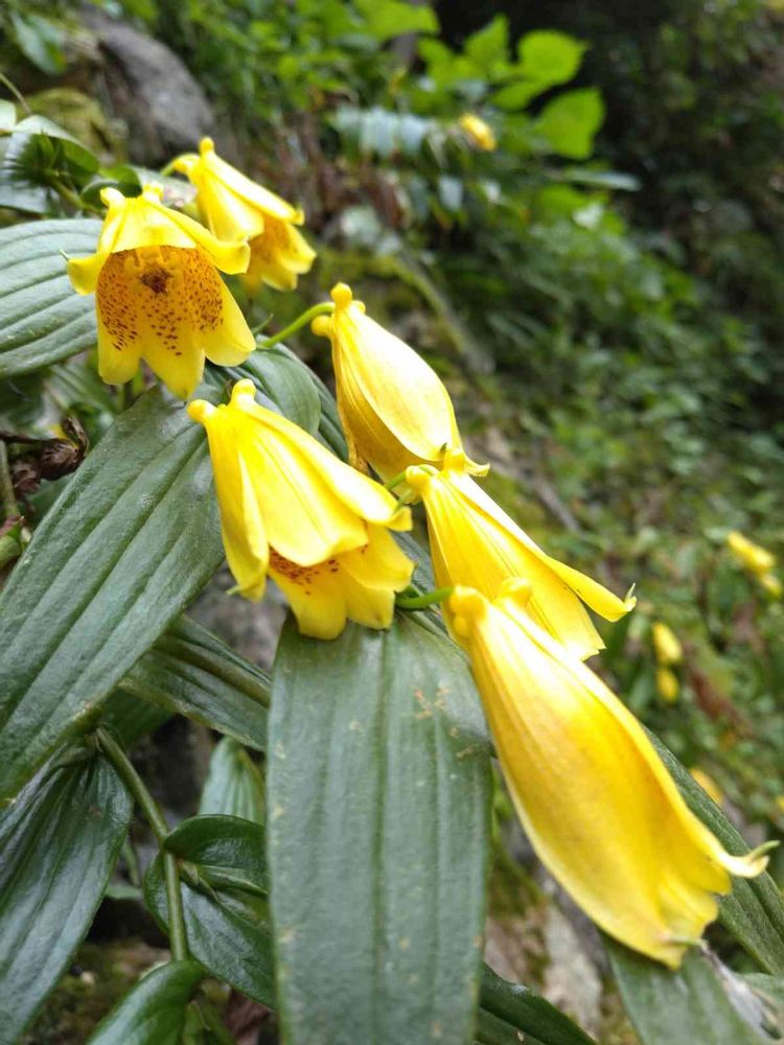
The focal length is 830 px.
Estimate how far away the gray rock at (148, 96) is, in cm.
38.4
